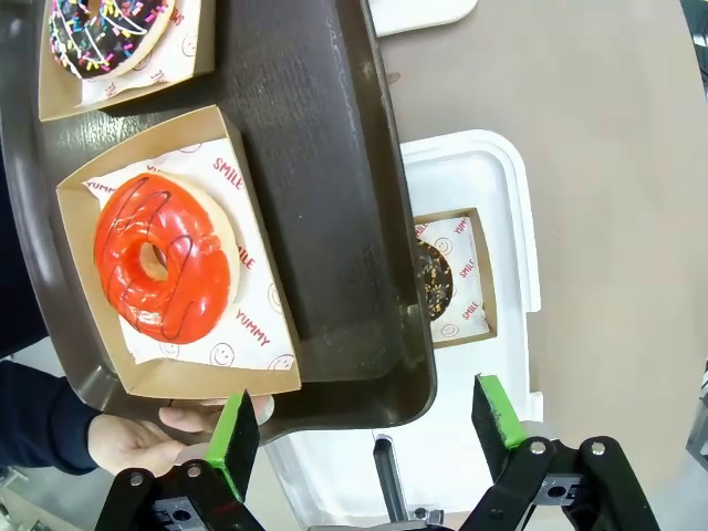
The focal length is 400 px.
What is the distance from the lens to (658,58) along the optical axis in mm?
287

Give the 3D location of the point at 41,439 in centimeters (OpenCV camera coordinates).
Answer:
(-27.2, 14.7, 24.9)

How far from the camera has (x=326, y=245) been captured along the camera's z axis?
0.208 m

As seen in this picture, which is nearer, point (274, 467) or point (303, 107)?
point (303, 107)

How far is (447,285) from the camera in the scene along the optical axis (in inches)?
14.51

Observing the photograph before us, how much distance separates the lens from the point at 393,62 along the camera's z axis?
35.1 centimetres

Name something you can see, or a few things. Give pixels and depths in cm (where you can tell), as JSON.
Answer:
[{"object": "serving tray", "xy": [331, 166], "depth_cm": 19.6}, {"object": "brown cardboard box", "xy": [166, 376]}, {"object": "red donut", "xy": [162, 266]}]

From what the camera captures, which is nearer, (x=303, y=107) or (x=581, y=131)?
(x=303, y=107)

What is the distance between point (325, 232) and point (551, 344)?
31.5cm

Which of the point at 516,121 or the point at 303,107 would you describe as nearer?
the point at 303,107

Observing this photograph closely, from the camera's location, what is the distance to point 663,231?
338 millimetres

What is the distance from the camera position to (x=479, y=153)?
1.116 feet

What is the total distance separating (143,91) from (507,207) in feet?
1.023

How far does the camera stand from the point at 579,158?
0.340 metres

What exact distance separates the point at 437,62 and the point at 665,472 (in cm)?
63.8

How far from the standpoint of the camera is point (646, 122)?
312mm

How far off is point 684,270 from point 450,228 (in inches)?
11.22

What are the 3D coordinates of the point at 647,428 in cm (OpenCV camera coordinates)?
(39.1, 20.9, 39.9)
